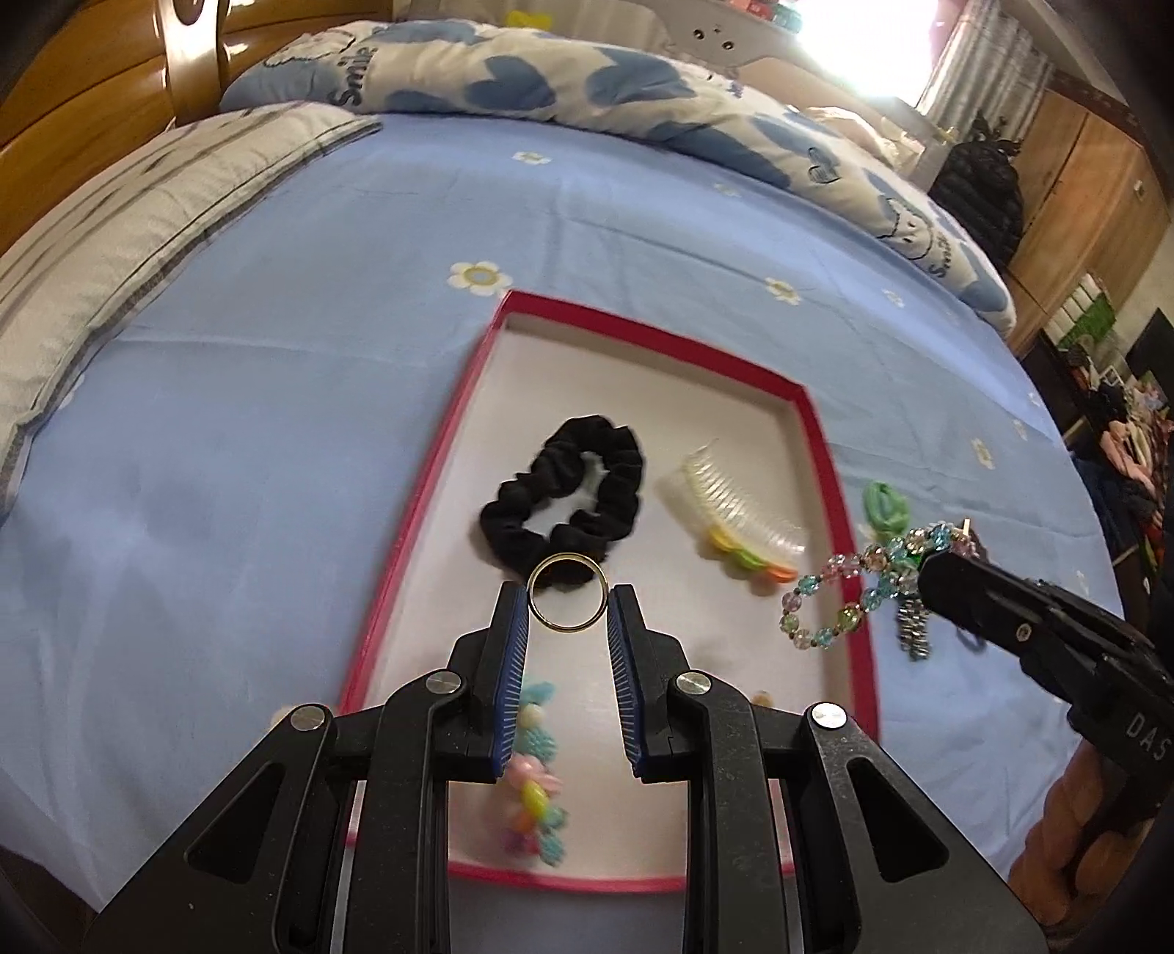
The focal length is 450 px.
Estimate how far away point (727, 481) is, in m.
0.222
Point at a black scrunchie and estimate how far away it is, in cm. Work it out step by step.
Location: (556, 472)
Opposite edges: (532, 462), (611, 542)
Span in pixels = √((611 - 532)² + (542 - 462)²) = 112 px
Real span ≈ 4.8 cm
Distance = focal length · real span / span in pixels = 450 · 4.8 / 112 = 19.3 cm
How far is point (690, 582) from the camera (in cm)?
20.0
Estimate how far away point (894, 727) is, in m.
0.172
